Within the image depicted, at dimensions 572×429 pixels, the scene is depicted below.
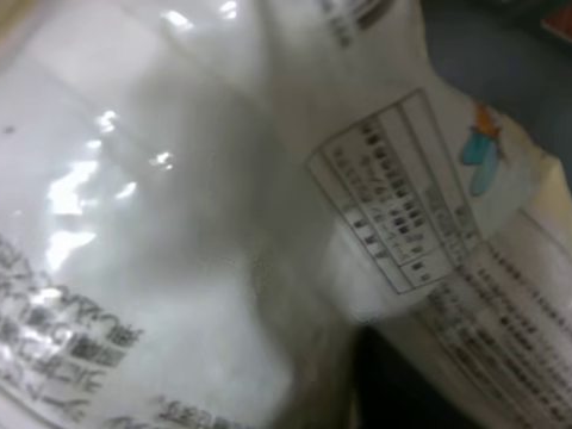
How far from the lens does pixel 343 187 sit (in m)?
0.09

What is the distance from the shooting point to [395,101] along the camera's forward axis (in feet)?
0.29

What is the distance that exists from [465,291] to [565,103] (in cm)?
6.8

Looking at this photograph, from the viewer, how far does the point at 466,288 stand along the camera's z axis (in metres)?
0.10

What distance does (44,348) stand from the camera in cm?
6.2

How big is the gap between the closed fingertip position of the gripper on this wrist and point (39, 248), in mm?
57

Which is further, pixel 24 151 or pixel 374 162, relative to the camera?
pixel 374 162

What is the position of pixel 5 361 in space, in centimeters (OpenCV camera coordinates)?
(-4.6, 2.4, 6.2)

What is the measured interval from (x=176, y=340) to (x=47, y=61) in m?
0.06

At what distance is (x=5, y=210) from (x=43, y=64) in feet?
0.09

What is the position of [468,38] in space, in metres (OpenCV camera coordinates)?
(0.051, -0.049, 0.109)

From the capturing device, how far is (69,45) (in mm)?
68

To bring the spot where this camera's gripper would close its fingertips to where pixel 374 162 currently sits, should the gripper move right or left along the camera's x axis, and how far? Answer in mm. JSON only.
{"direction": "right", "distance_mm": 24}

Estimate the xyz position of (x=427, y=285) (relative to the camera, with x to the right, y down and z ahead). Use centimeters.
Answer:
(3.4, 1.7, 9.4)

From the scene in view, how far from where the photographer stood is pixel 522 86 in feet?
0.37

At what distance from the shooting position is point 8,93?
0.07 metres

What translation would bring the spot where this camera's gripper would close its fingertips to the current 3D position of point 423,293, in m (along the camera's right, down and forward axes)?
(0.037, -0.015, -0.001)

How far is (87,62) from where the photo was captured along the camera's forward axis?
6.8 cm

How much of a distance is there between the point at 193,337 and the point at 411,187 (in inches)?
2.25

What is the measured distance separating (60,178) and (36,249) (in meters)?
0.01

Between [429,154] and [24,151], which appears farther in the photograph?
[429,154]

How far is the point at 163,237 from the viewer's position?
6.9 centimetres
